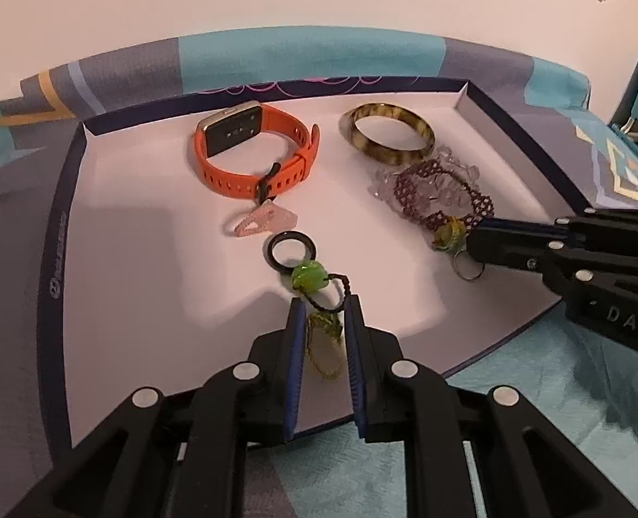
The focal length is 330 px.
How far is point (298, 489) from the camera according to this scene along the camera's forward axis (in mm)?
102

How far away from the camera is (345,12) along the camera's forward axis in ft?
0.75

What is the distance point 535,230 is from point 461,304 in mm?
51

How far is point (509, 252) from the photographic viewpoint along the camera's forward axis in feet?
0.44

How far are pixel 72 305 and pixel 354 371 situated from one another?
0.12m

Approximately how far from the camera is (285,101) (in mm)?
198

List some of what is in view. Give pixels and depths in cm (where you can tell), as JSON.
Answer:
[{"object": "tortoiseshell bangle", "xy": [388, 153]}, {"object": "green bead", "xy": [306, 276], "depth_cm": 13.6}, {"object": "white tray", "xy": [56, 251], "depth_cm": 11.2}, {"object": "black ring", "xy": [274, 251]}, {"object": "orange watch", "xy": [256, 175]}]

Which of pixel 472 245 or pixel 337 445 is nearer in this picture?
pixel 337 445

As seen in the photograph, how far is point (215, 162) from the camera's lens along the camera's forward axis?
0.594 ft

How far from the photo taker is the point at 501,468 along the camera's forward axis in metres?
0.05

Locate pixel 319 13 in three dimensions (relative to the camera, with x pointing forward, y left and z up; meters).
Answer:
(0.224, 0.000, 0.206)

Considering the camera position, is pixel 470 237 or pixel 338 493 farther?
pixel 470 237

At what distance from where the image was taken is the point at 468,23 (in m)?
0.27

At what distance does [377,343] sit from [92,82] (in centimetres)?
26.2

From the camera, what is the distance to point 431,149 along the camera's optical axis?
0.20 m

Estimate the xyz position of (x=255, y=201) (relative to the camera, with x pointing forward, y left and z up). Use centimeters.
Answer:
(16.8, 3.3, 2.9)

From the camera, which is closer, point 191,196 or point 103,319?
point 103,319

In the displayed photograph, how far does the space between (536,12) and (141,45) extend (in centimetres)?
45.0
